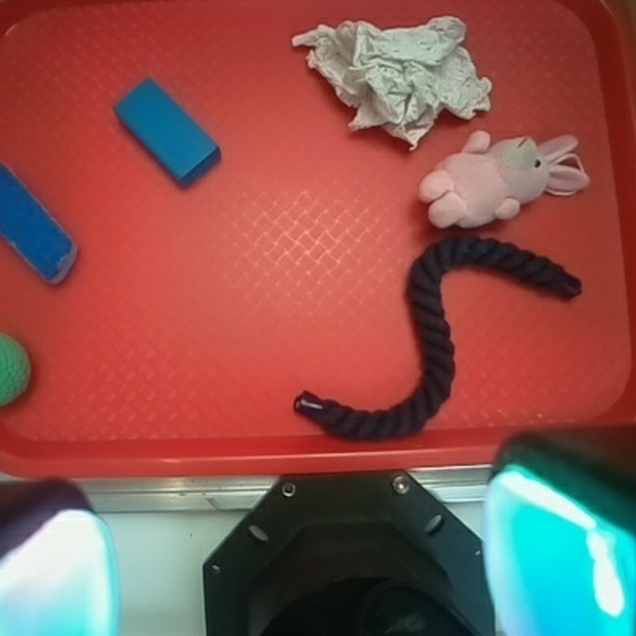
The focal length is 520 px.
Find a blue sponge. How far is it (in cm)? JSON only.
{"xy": [27, 222], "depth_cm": 28.0}
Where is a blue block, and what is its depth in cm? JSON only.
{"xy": [167, 131], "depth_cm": 28.9}
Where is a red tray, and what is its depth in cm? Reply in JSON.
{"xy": [299, 449], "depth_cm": 28.0}
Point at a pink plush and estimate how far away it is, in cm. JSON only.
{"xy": [499, 183], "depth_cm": 27.0}
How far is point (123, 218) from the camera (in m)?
0.29
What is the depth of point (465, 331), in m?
0.29
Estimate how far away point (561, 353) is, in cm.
29.5
